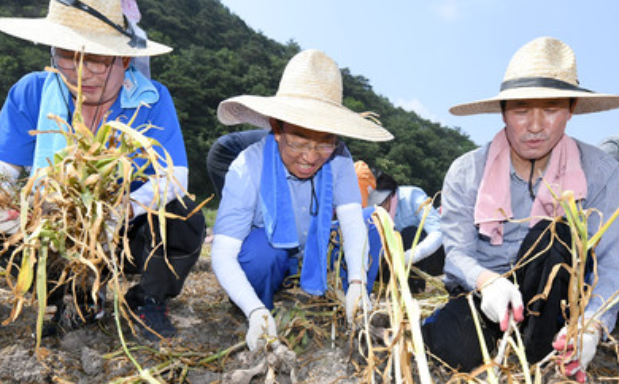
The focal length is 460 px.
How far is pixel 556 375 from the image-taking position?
4.15 ft

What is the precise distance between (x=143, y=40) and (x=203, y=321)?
115 centimetres

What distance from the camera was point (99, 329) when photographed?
1658 mm

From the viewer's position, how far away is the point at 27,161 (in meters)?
1.78

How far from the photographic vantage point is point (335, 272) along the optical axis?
189 centimetres

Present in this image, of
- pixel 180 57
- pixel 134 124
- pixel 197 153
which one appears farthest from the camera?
pixel 180 57

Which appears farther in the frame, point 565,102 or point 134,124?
point 134,124

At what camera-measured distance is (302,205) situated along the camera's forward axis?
1.91m

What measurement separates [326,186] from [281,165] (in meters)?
0.20

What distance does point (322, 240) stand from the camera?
72.3 inches

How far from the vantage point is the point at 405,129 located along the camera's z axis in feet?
78.2

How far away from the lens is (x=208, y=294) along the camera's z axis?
2516mm

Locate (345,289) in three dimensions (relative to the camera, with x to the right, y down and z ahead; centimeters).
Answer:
(16, 43, 198)

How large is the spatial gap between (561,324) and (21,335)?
1913 mm

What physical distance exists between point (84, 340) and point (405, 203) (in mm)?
2307

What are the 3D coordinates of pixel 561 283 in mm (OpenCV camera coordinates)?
(853, 308, 1469)

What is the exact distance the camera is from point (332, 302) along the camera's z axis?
1836mm

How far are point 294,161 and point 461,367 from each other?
958 mm

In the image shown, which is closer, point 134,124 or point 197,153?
point 134,124

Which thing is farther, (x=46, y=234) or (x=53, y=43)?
(x=53, y=43)

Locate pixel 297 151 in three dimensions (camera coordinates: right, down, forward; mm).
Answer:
(-40, -145, 1700)

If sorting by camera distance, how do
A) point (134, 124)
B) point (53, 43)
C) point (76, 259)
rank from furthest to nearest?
point (134, 124)
point (53, 43)
point (76, 259)

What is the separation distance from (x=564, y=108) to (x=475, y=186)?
15.0 inches
